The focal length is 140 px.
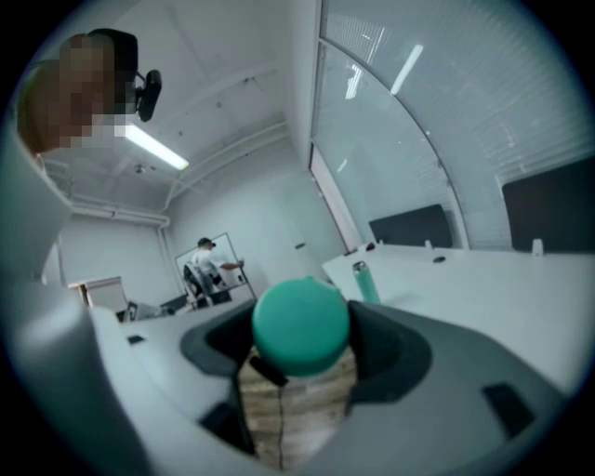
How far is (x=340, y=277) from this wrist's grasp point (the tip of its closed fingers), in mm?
976

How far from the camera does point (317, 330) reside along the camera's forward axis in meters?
0.07

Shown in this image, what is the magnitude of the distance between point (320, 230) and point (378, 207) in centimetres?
170.6

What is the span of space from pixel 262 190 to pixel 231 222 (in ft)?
3.39

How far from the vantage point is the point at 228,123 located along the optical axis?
2.14 m

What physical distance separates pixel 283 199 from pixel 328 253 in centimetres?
145.5

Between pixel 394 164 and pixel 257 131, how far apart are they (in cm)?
299.4

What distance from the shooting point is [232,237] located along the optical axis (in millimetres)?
2988

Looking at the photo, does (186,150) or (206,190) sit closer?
(186,150)

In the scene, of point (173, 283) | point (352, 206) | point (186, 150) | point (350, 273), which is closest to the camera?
point (350, 273)

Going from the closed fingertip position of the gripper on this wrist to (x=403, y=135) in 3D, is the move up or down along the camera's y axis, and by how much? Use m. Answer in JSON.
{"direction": "up", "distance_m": 0.578}

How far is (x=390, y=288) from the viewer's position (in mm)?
561

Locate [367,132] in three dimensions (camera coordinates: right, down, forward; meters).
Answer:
(0.485, -0.712, 0.803)

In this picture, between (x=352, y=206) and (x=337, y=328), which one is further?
(x=352, y=206)

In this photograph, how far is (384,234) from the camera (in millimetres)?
1131

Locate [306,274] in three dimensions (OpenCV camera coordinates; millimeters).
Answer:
(153, 849, 2797)

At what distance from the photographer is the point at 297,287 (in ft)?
0.27

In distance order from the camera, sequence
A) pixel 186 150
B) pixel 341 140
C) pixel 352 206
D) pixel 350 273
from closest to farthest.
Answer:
pixel 350 273 < pixel 341 140 < pixel 352 206 < pixel 186 150

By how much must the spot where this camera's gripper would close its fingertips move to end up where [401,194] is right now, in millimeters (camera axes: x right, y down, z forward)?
(683, -309, 683)

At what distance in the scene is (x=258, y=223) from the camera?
296.8cm

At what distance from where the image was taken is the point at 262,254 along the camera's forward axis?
2.94 meters

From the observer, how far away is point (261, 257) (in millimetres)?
2942

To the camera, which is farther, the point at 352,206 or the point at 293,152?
the point at 293,152

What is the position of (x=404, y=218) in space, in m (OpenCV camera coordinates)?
(0.700, -0.101, 0.794)

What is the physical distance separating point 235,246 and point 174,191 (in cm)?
230.5

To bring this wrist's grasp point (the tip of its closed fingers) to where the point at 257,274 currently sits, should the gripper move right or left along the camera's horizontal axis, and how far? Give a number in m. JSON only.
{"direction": "left", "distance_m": 0.911}

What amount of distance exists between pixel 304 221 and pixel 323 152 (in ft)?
4.67
